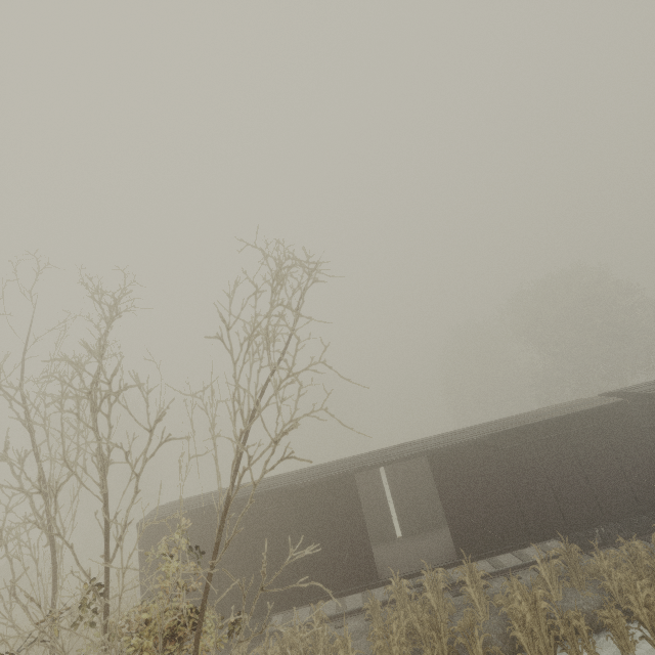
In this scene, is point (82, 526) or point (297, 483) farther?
point (82, 526)

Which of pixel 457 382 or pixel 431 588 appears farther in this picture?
pixel 457 382

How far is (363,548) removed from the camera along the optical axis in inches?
441

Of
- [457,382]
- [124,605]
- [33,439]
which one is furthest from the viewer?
[457,382]

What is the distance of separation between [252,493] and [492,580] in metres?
11.4

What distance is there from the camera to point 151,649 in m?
5.16

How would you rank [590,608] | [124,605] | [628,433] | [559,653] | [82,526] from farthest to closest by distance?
1. [82,526]
2. [124,605]
3. [628,433]
4. [590,608]
5. [559,653]

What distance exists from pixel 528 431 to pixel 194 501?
1280cm

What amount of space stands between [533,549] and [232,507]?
11997 millimetres

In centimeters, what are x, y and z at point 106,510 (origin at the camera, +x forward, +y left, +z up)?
(555, 374, -310)

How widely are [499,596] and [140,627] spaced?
1053cm

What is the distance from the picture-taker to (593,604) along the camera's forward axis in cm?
973

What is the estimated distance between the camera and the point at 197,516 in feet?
38.3

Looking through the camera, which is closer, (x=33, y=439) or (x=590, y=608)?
(x=33, y=439)

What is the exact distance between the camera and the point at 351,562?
11.1 m

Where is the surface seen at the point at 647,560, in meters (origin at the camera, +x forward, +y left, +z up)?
(10.15, -9.91, -7.21)

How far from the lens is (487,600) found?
10.8m

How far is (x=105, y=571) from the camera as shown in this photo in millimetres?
5176

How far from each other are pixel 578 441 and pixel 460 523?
5.35 m

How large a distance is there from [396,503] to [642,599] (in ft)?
26.0

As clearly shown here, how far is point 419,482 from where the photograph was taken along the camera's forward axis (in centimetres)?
1483
